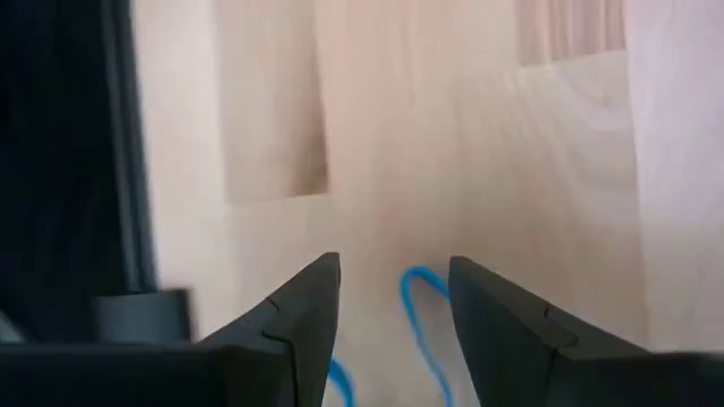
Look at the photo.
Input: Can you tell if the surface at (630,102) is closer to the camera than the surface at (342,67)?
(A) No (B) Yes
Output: (B) Yes
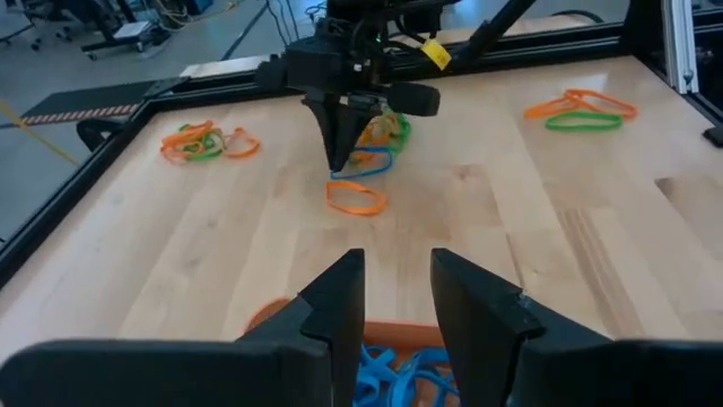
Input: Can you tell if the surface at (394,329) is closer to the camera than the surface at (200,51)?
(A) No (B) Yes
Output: (B) Yes
